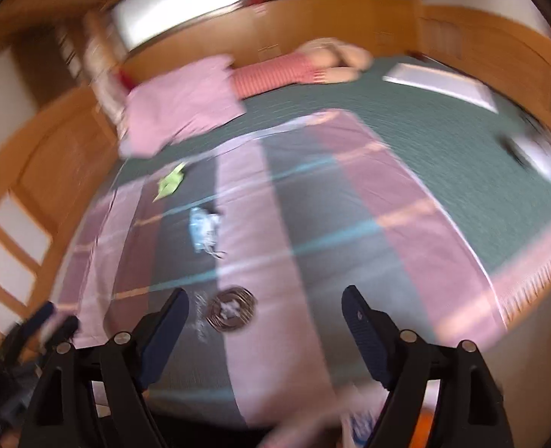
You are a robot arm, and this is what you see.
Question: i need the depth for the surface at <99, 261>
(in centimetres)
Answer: 50cm.

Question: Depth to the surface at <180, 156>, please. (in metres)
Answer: 0.74m.

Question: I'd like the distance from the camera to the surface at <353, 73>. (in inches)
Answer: 34in.

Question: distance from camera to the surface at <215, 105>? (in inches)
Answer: 32in.

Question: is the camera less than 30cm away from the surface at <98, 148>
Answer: No.

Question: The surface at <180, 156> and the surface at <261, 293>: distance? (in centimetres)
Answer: 60cm.

